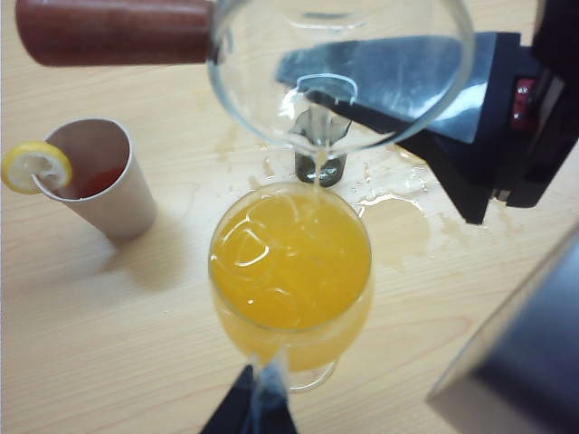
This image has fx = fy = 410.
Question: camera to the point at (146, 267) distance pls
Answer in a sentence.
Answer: Measured from the camera, the point at (146, 267) is 36.7 centimetres away.

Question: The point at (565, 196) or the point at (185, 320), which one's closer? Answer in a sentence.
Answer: Weighing the point at (185, 320) against the point at (565, 196) for camera distance, the nearer is the point at (185, 320).

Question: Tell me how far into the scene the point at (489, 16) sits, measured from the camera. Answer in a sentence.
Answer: Judging by eye, the point at (489, 16) is 51.8 centimetres from the camera.

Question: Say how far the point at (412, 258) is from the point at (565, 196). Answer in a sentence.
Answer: The straight-line distance between the point at (412, 258) and the point at (565, 196) is 16.8 centimetres.

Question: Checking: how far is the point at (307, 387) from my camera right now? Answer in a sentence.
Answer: From the viewpoint of this photo, the point at (307, 387) is 32.3 centimetres away.

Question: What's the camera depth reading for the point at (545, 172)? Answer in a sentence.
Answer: The point at (545, 172) sits 12.5 centimetres from the camera.

